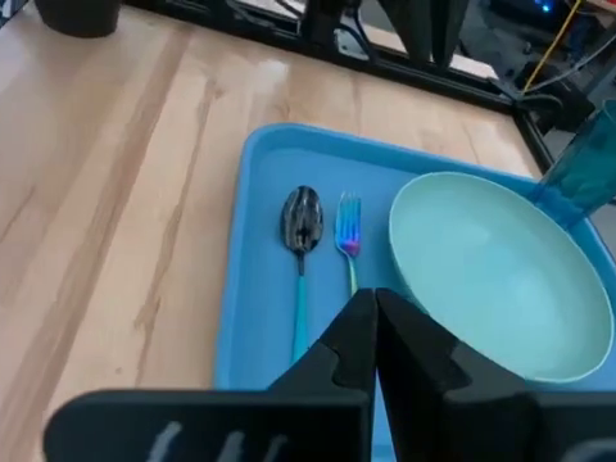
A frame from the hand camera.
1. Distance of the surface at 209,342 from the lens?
Roughly 308 mm from the viewpoint.
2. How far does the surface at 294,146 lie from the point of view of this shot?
The camera is 474 mm from the surface at 294,146.
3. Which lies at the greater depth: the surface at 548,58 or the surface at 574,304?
The more distant is the surface at 548,58.
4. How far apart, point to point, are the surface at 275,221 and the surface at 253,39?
Around 346 mm.
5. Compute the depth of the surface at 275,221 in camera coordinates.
397 mm, roughly.
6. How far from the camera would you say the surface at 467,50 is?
Maybe 2983 mm.
